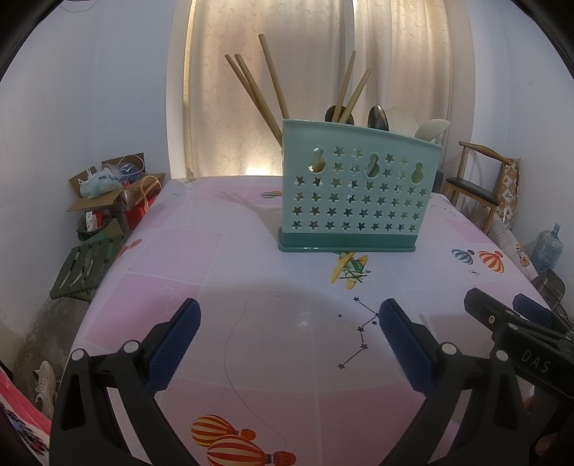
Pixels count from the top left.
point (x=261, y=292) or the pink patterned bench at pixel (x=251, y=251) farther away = The pink patterned bench at pixel (x=251, y=251)
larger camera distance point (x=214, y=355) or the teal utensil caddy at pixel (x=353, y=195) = The teal utensil caddy at pixel (x=353, y=195)
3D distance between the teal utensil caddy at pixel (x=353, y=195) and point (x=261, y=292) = 14cm
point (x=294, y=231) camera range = 24cm
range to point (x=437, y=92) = 117cm
